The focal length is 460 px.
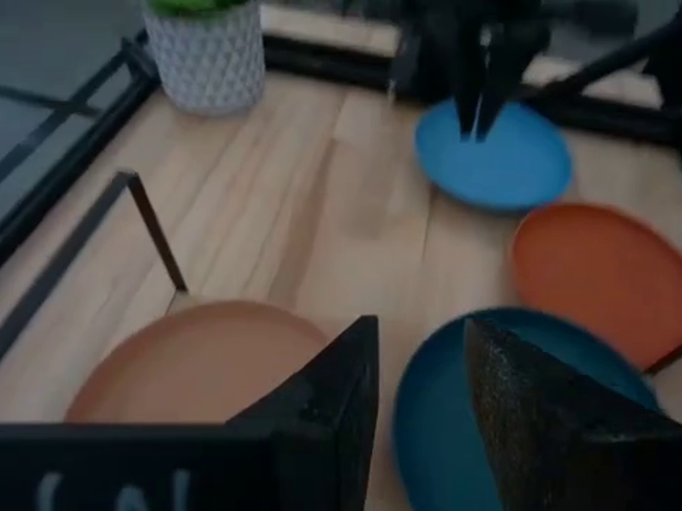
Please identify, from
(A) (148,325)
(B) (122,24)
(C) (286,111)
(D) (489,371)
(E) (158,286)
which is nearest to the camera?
(D) (489,371)

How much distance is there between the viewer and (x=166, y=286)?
0.455m

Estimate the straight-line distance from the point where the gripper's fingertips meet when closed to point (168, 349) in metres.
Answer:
0.278

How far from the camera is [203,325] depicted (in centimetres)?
34.9

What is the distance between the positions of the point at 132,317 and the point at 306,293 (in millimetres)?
156

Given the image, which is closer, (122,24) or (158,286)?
(158,286)

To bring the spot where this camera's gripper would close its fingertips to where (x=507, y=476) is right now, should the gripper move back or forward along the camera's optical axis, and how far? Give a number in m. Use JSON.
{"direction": "back", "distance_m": 0.029}

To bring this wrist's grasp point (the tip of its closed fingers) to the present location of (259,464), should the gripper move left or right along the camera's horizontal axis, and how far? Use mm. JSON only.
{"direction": "left", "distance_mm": 27}

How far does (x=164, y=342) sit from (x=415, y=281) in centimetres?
23.9

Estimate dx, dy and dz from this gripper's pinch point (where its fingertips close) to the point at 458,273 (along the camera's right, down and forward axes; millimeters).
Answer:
(102, -2, 364)

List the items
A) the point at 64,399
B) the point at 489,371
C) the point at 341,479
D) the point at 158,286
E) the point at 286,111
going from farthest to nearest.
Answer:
the point at 286,111, the point at 158,286, the point at 64,399, the point at 489,371, the point at 341,479

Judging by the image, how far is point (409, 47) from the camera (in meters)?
0.647

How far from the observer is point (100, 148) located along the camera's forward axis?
57.0cm

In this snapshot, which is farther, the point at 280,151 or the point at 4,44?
the point at 4,44

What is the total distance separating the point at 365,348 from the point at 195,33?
54.0cm

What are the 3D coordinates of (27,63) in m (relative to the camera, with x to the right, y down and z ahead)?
(-1.395, -0.864, 2.204)

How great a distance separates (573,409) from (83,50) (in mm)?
2737

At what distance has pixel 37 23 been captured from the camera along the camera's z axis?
2.418 metres

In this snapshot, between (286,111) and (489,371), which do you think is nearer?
(489,371)

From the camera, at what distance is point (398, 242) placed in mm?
496

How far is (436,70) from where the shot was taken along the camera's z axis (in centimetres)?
62.2

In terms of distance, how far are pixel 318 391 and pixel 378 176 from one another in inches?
19.94

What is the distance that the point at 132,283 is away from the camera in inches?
17.95

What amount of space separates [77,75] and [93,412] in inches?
90.21

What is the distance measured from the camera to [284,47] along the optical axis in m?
0.701

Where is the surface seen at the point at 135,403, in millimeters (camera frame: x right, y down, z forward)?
(-138, 101, 324)

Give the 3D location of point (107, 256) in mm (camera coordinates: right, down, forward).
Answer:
(-228, 1, 476)
